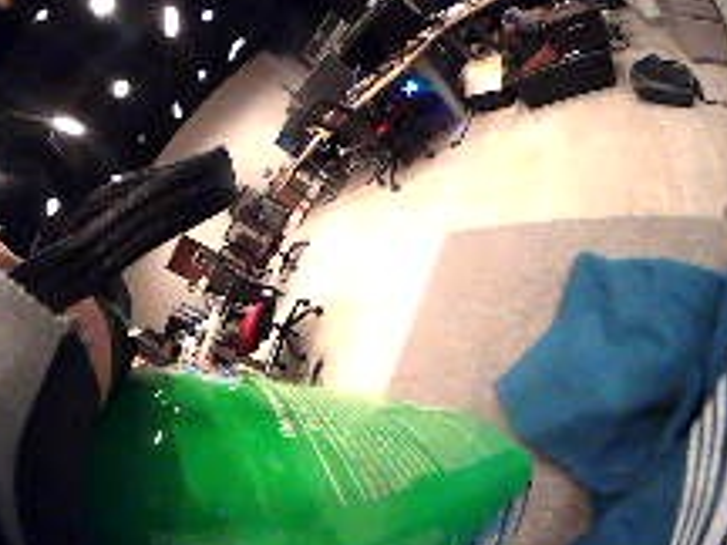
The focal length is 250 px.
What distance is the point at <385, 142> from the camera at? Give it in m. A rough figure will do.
~2.2 meters
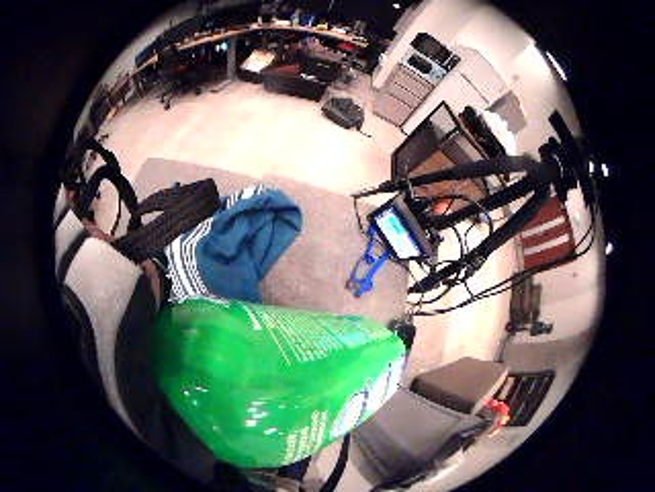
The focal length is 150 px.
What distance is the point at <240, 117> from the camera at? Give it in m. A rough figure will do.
~1.0 meters
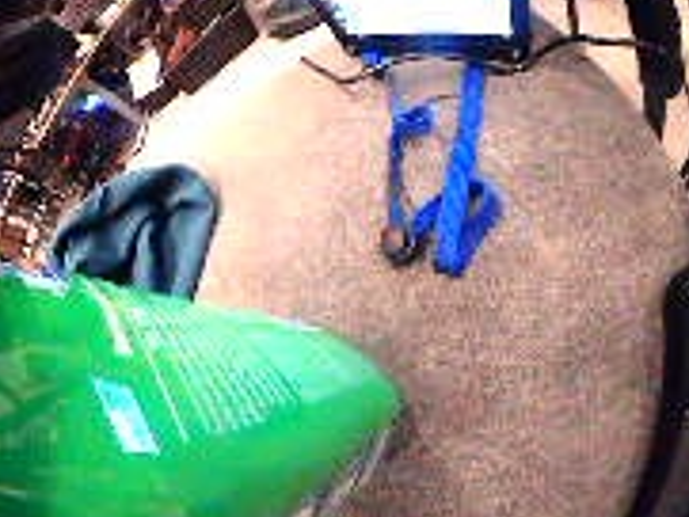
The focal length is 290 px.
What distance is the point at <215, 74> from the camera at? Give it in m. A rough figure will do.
~1.3 meters
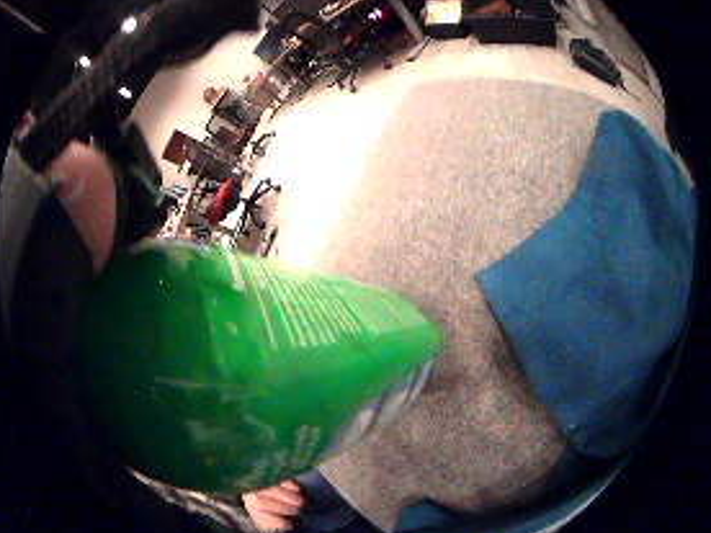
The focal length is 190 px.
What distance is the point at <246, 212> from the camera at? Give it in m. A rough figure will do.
~1.6 meters
